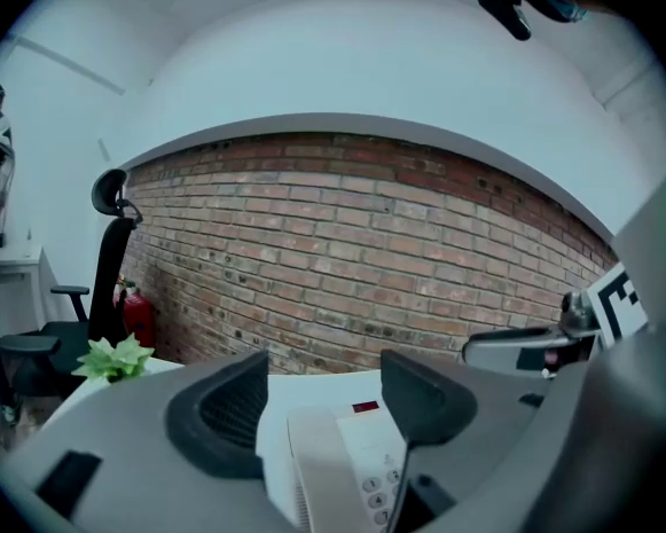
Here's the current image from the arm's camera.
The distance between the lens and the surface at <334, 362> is 22.5 inches.
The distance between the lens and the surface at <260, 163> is 23.6 inches.
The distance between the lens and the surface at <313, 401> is 10.6 inches.
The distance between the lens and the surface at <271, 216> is 23.4 inches.
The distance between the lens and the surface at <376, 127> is 17.6 inches.
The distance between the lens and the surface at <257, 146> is 23.6 inches.
